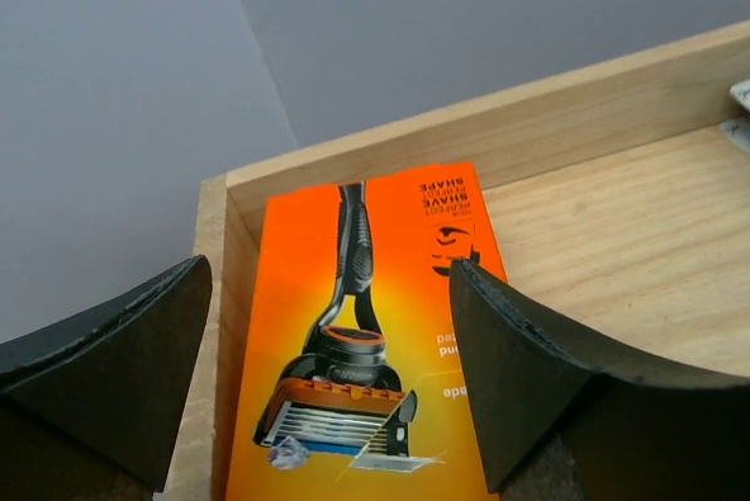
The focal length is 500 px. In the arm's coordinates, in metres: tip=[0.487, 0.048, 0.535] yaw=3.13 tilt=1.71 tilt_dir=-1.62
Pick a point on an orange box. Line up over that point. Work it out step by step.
Orange box: pixel (355, 417)
Spot straight below the gripper: (358, 340)
Error right in the picture ≈ -0.002 m
Error up in the picture ≈ -0.027 m
Picture right, in the arm's axes = (cos(yaw), sin(yaw)) = (cos(3.13), sin(3.13)) = (-1.000, 0.012)
Picture up, in the arm's axes = (-sin(yaw), cos(yaw)) = (-0.012, -1.000)
Move = error right · picture right + error up · picture up = -0.002 · (-1.000, 0.012) + (-0.027) · (-0.012, -1.000) = (0.002, 0.027) m
Target = tip + move = (0.487, 0.048) + (0.002, 0.027) = (0.489, 0.075) m
Distance to move = √(0.002² + 0.027²) = 0.027 m
Lined up before the move (within 0.02 m)? 0.027 ≥ 0.02, so no
